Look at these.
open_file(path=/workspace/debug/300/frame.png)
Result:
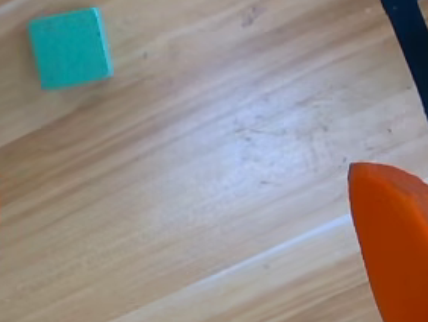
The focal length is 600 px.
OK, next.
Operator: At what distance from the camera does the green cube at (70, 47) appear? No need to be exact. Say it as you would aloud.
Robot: Three hundred thirty-three millimetres.
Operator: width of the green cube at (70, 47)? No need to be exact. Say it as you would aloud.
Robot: Forty-two millimetres.
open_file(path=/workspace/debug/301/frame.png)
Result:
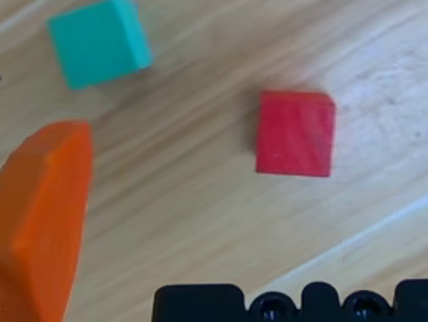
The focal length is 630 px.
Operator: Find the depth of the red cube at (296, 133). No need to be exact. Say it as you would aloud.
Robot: Three hundred thirty millimetres.
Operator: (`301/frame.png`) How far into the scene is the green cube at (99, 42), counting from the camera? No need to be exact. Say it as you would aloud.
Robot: Three hundred twenty-six millimetres.
